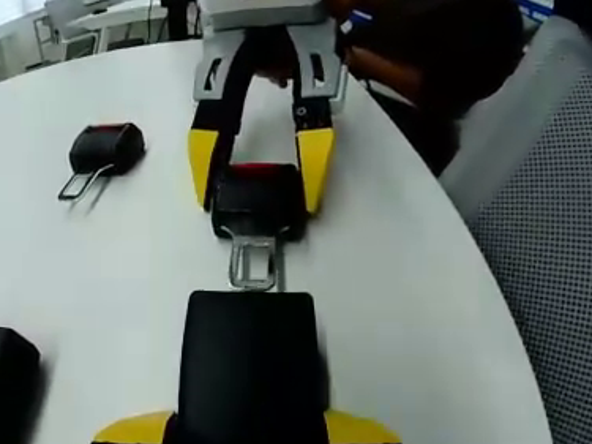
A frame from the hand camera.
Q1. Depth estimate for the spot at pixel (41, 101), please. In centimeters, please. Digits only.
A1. 34.8

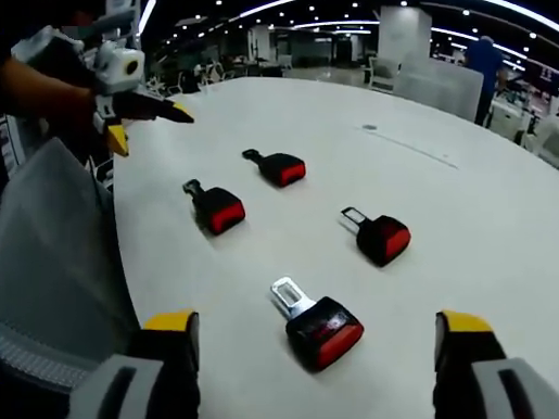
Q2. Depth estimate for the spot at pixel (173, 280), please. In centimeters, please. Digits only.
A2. 22.3

